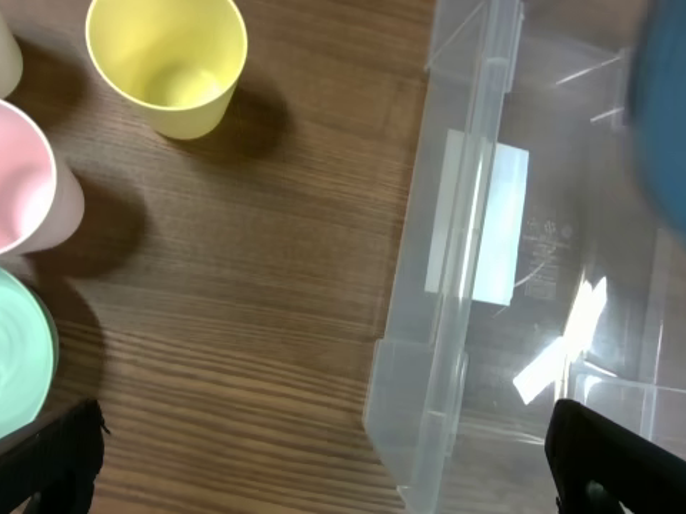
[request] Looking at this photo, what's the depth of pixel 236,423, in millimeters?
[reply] Around 305 millimeters
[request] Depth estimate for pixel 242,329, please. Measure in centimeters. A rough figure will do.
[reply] Around 31 centimeters
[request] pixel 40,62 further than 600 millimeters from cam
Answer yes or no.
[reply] No
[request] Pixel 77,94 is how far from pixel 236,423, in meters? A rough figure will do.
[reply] Around 0.24 meters
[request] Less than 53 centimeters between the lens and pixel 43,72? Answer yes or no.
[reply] Yes
